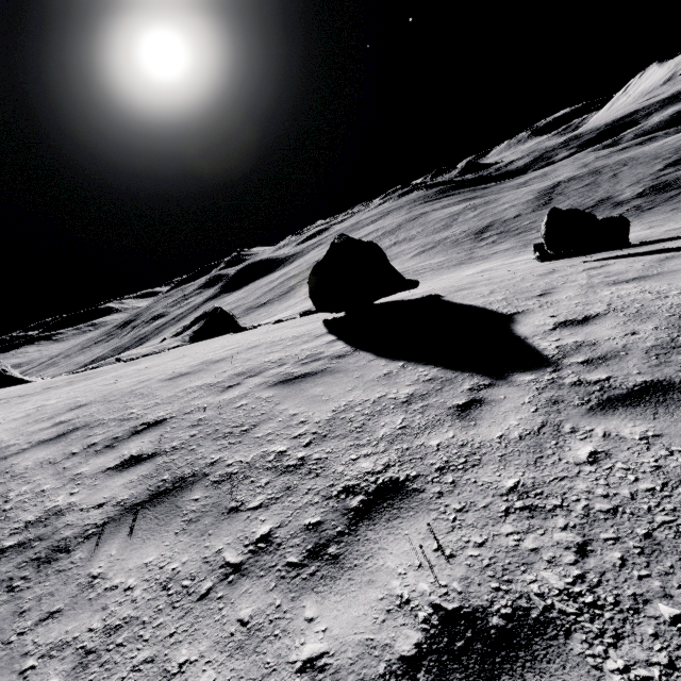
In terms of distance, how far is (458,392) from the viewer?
3613 millimetres

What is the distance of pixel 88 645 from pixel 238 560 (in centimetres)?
91

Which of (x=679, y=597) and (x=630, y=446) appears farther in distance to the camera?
(x=630, y=446)

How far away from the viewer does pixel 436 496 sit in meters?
2.35

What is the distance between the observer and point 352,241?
9.80 metres

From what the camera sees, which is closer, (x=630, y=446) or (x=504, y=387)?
(x=630, y=446)

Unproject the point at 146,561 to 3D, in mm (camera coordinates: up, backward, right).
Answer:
(-1648, -2541, -1449)

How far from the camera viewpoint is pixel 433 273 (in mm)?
25719

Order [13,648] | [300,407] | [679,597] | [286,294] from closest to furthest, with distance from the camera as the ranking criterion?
[679,597], [13,648], [300,407], [286,294]

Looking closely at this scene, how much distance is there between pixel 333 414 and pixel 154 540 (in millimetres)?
1992

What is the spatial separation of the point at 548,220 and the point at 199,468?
11238mm

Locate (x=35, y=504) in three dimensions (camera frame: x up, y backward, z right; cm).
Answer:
(-184, -381, -341)

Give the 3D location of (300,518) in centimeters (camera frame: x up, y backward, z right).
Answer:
(-132, -253, -30)

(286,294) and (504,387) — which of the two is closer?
(504,387)

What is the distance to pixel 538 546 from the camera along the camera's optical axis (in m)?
1.82

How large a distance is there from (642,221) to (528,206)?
21525mm

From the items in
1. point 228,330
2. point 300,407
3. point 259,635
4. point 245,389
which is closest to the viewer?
point 259,635

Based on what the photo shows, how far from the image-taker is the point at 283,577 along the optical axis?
209cm

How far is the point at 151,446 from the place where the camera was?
4.45 meters

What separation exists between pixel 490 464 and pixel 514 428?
489mm

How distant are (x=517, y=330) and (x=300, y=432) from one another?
3289 mm

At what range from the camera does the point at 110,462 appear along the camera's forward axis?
433cm

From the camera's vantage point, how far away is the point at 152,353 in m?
22.9
